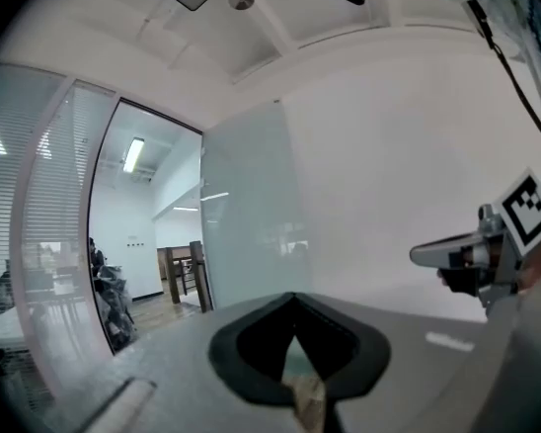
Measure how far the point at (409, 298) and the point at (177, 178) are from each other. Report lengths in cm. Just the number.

344.7

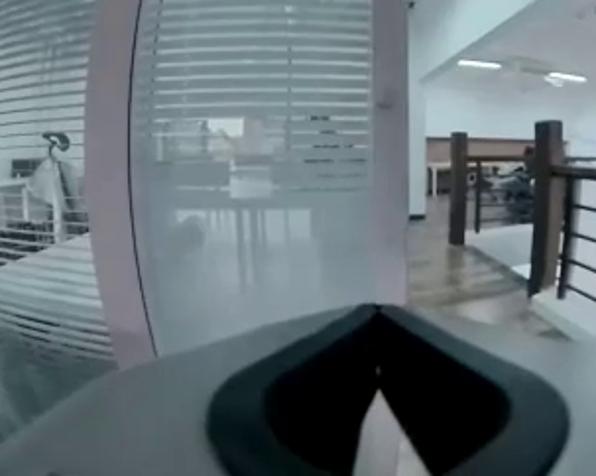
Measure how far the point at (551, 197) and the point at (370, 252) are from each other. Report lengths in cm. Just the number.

163.5

